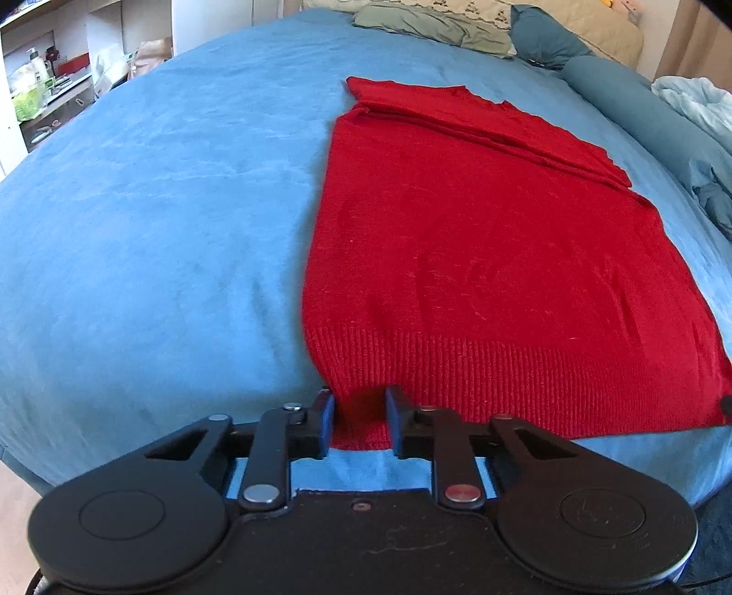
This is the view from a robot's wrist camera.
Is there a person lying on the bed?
No, there is not.
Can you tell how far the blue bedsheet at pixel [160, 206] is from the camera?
Maybe 214 millimetres.
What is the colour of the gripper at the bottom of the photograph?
The gripper is predominantly black.
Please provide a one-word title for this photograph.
Folding
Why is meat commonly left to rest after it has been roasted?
Resting allows the juices to redistribute, so that the meat remains moist when it is carved.
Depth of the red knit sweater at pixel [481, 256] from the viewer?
The red knit sweater at pixel [481, 256] sits about 224 millimetres away.
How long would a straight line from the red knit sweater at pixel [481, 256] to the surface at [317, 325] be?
It's about 128 millimetres.
